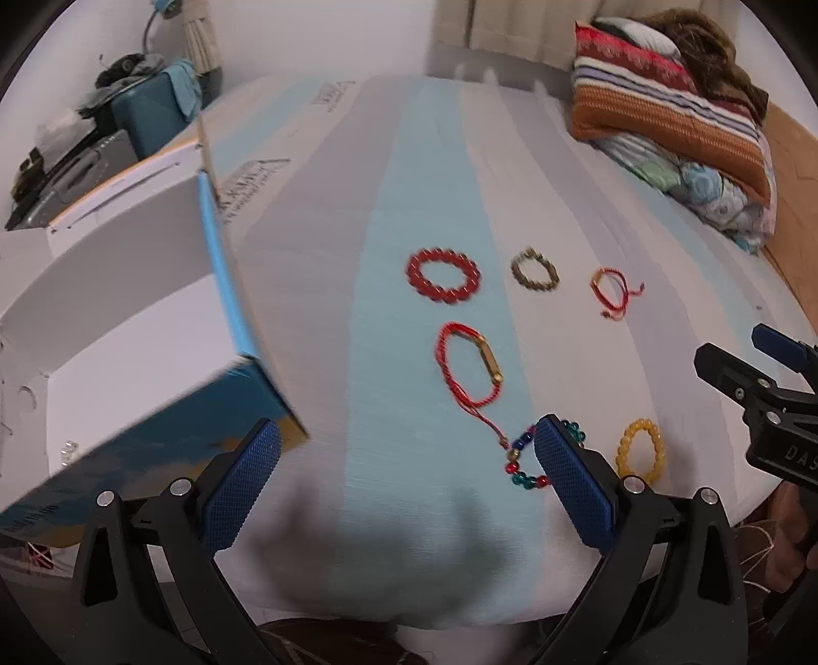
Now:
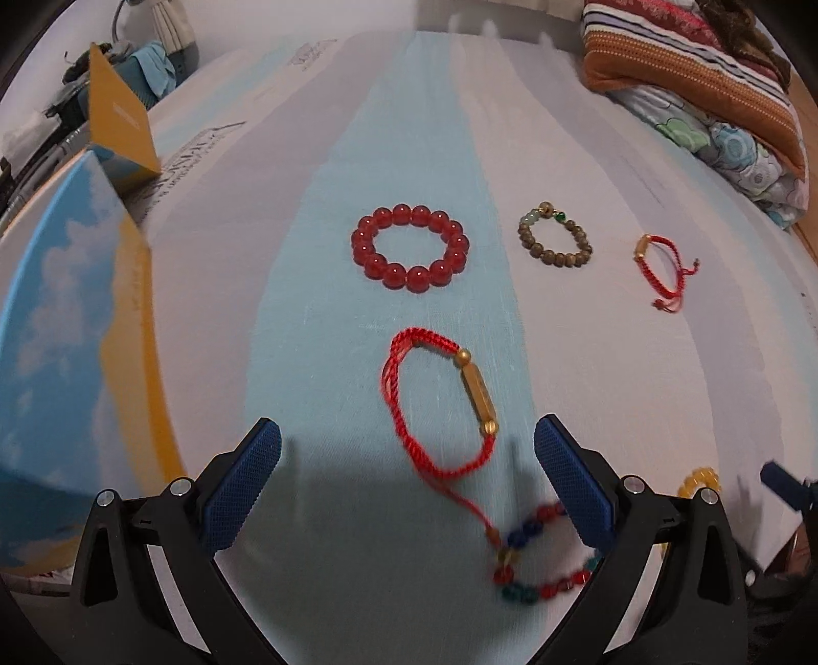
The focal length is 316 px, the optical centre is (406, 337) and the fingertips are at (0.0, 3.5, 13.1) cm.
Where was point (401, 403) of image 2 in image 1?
[447, 363]
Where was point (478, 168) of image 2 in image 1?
[484, 220]
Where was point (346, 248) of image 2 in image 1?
[402, 275]
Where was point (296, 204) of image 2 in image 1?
[359, 241]
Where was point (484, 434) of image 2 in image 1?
[494, 382]
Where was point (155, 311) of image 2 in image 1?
[254, 308]
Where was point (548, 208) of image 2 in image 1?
[531, 252]
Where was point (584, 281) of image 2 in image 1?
[553, 299]
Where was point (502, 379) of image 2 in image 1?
[503, 355]
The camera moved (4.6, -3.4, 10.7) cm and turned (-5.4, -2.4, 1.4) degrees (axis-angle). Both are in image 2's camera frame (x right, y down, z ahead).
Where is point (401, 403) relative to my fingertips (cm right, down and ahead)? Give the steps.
Match in image 1: (447, 363)
Lens distortion: small
Corrected for the turn = (447, 363) rotated by (5.4, 2.4, -1.4) degrees = (461, 332)
Parallax in y = 332 - 403 = -71 px
Pixels from centre = 332 - 337 = -5 px
Depth = (focal length * move down - pixels from centre * move ahead) / parallax = (316 * (-3.4) - (-5) * 10.7) / (-71) = (-1074.4 - (-53.5)) / (-71) = -1020.9 / (-71) = 14.4 cm
Right of the camera = (x - centre x) * depth / focal length = (401 - 406) * 14.4 / 316 = -0.2 cm
Down from the camera = (y - centre y) * depth / focal length = (403 - 337) * 14.4 / 316 = 3.0 cm
Offset = (right, down, depth) - fingertips = (-0.2, 3.0, 14.4) - (0.0, 3.5, 13.1) = (-0.2, -0.5, 1.3) cm
Between the fingers? maybe
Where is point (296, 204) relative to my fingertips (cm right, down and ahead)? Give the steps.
Match in image 1: (359, 241)
Lens distortion: too large to triangulate
Depth ≈ 21.9 cm
Right of the camera ≈ -8.6 cm
Down from the camera ≈ -10.3 cm
Offset = (right, down, depth) - fingertips = (-8.6, -10.3, 21.9) - (0.0, 3.5, 13.1) = (-8.6, -13.8, 8.8) cm
Between the fingers? no
